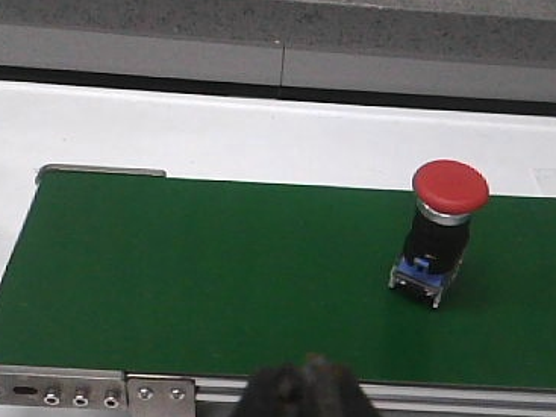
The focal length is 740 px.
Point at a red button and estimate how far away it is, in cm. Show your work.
Location: (447, 185)
Edge pixels: (414, 187), (487, 187)
Span in pixels = 487 - 414 = 73 px
Real span ≈ 3.5 cm
Depth = focal length * real span / span in pixels = 740 * 3.5 / 73 = 35.5 cm
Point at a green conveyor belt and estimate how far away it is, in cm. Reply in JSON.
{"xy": [137, 273], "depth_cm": 41.0}
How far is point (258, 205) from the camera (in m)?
0.457
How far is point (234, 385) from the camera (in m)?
0.368
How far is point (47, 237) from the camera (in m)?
0.425
